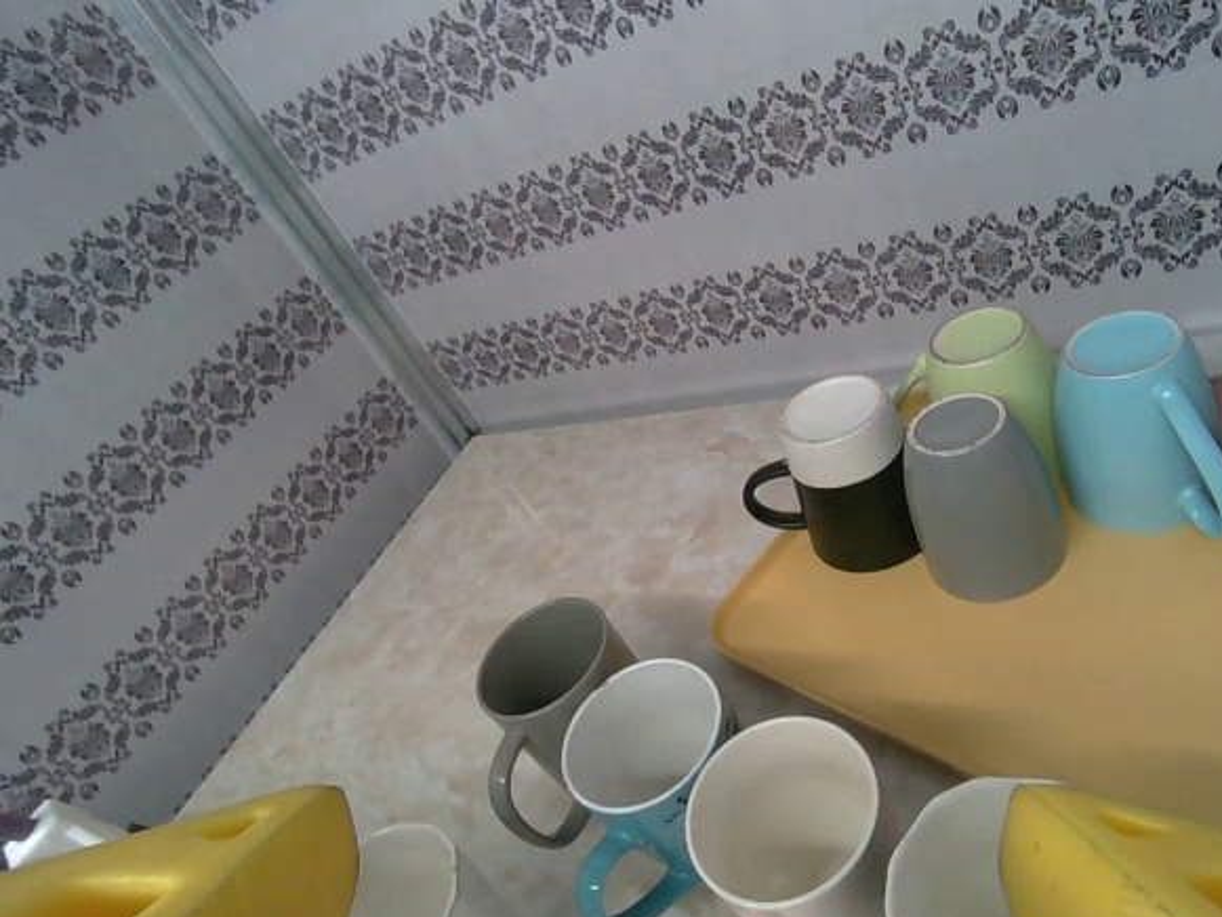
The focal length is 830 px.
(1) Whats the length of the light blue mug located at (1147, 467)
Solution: 121 millimetres
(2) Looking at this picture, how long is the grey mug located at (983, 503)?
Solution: 117 millimetres
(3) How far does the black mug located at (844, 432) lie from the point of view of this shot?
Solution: 481 millimetres
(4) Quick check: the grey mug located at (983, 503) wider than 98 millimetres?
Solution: no
